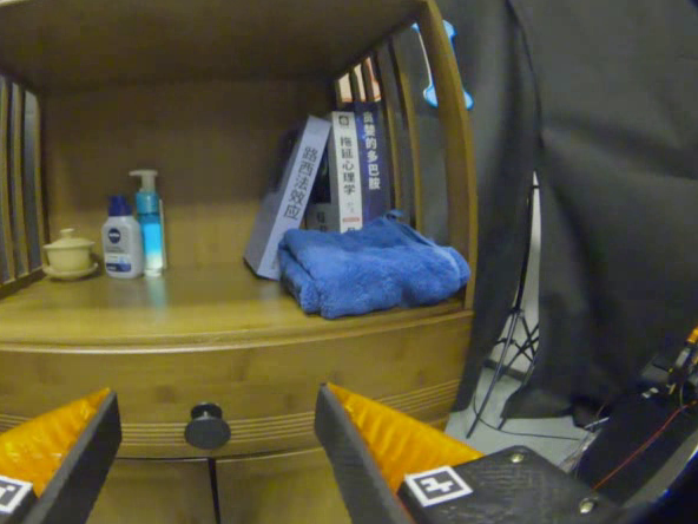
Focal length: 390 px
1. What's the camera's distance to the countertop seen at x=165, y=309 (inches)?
Approximately 14.1 inches.
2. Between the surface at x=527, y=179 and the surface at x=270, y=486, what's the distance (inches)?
Approximately 40.5 inches.
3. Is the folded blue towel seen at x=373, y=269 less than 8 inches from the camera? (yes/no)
No.
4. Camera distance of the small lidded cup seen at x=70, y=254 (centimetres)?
Approximately 44.6 centimetres.
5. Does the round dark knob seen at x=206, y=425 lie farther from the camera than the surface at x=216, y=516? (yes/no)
No.
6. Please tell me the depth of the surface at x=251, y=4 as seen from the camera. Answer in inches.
Approximately 12.9 inches.
